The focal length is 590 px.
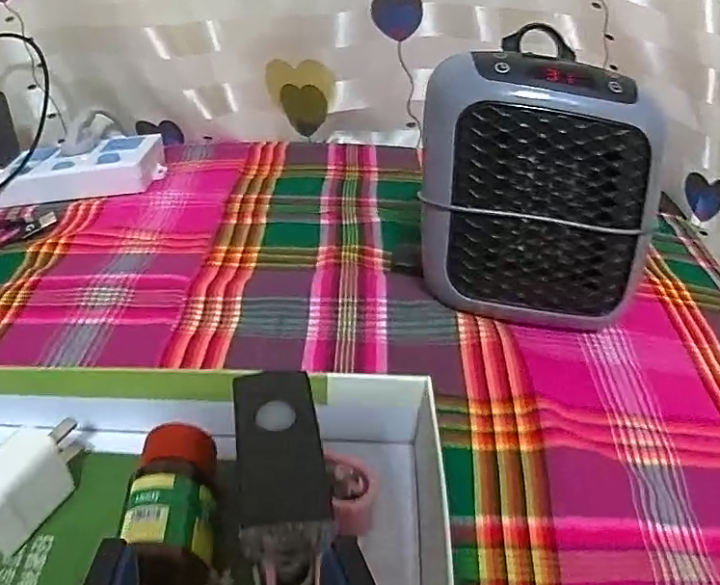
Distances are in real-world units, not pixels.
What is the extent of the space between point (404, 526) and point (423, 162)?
16.6cm

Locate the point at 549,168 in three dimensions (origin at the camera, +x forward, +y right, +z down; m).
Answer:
(0.256, 0.087, -0.058)

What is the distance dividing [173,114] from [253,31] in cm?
11.0

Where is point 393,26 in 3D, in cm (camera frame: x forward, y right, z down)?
(46.2, 3.8, -22.2)

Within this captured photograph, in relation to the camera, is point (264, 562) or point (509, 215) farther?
point (509, 215)

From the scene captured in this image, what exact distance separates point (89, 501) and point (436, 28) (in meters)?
0.436

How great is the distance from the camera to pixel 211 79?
1.618 feet

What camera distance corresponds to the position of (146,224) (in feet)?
1.278

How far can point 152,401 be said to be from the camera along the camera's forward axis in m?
0.217

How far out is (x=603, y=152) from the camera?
0.245m

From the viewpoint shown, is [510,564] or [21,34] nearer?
[510,564]

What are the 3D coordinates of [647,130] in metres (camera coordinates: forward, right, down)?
(0.239, 0.131, -0.077)

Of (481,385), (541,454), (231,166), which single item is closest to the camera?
(541,454)

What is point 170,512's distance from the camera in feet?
0.528

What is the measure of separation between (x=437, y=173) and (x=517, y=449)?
4.96 inches

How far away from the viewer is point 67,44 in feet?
1.504

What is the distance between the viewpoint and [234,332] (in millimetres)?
289

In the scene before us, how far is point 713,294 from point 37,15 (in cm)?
57.7

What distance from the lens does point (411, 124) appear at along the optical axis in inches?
20.44

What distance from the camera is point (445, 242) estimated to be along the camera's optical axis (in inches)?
11.11

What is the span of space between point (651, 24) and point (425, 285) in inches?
13.16

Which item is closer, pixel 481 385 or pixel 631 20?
pixel 481 385

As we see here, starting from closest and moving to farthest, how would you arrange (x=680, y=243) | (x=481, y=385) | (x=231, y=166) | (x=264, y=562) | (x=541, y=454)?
(x=264, y=562)
(x=541, y=454)
(x=481, y=385)
(x=680, y=243)
(x=231, y=166)
